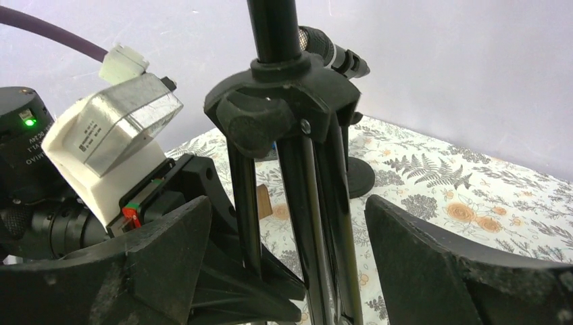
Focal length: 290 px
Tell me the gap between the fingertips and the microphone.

0.308m from the fingertips.

